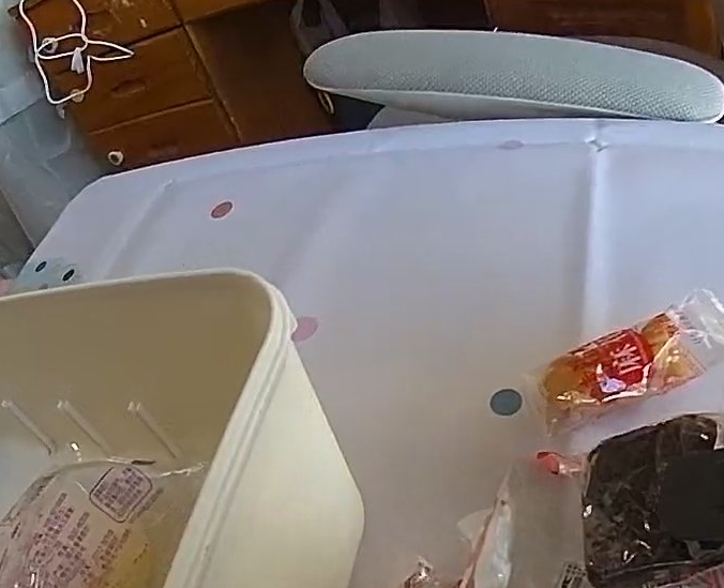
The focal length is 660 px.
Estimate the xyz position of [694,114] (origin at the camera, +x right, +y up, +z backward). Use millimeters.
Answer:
(163, 101, -300)

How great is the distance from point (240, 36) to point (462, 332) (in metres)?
1.125

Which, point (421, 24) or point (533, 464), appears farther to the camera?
point (421, 24)

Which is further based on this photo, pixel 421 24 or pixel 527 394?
pixel 421 24

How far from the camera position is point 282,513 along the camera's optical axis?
13.8cm

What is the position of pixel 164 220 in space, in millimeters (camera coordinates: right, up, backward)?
(-111, 46, -363)

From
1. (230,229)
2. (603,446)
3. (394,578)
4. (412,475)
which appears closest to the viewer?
(603,446)

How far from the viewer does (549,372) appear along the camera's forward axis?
197mm

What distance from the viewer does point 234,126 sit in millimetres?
1209

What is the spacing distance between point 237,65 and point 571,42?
3.200 feet

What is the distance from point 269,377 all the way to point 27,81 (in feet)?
4.546

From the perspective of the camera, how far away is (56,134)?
1.315 meters

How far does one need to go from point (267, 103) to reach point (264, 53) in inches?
4.24

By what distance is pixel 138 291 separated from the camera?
16.5cm

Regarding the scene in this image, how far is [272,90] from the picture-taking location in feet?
4.331

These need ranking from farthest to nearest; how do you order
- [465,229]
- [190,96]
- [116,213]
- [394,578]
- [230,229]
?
[190,96]
[116,213]
[230,229]
[465,229]
[394,578]

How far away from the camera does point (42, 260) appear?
0.391 metres

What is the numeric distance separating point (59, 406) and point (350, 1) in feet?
4.351

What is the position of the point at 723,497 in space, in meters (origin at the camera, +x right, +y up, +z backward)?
(0.075, -0.039, -0.117)

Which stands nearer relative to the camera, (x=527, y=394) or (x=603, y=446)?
(x=603, y=446)

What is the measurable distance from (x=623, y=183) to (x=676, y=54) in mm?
564

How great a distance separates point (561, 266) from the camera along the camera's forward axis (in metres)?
0.246

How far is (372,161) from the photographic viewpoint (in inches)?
13.20
